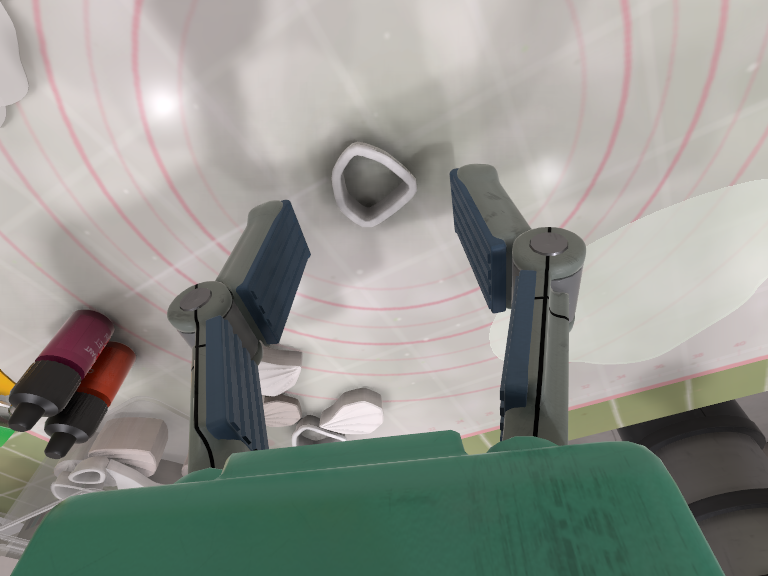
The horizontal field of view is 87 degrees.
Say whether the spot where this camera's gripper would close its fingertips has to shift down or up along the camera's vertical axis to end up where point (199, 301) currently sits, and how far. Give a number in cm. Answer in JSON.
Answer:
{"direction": "down", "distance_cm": 2.1}

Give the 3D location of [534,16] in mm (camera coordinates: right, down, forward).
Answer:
(44, -79, 119)

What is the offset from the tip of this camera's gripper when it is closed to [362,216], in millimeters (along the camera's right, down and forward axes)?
(-5, -10, 28)

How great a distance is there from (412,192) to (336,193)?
2.7 cm

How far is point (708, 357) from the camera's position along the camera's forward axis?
0.739 feet

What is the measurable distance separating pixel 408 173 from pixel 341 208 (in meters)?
0.028

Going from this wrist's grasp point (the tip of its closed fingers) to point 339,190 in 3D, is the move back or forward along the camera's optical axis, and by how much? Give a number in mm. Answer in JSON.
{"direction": "forward", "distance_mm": 18}

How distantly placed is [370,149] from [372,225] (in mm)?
29

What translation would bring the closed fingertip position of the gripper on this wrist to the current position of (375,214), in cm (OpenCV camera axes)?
(0.0, -1.0, 2.8)

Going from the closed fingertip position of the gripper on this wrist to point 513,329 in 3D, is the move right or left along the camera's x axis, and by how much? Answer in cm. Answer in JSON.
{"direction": "right", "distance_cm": 2.6}

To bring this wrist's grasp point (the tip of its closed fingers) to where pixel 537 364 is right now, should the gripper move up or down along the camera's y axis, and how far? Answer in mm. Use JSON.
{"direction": "down", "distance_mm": 30}

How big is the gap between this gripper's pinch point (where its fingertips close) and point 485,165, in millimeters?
38

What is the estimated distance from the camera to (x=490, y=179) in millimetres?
114

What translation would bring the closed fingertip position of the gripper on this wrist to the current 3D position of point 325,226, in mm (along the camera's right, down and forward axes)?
(-21, -8, 40)

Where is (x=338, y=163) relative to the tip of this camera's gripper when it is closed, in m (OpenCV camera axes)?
(-0.013, -0.025, 0.012)

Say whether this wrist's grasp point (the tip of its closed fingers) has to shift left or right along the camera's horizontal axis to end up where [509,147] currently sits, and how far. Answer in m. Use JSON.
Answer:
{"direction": "right", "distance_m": 0.047}

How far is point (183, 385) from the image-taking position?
23.8 centimetres

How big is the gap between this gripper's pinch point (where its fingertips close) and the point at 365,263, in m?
0.054

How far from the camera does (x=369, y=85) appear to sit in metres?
0.131

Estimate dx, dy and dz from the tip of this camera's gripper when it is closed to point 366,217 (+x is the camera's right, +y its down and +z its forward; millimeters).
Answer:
(-4, -9, 29)
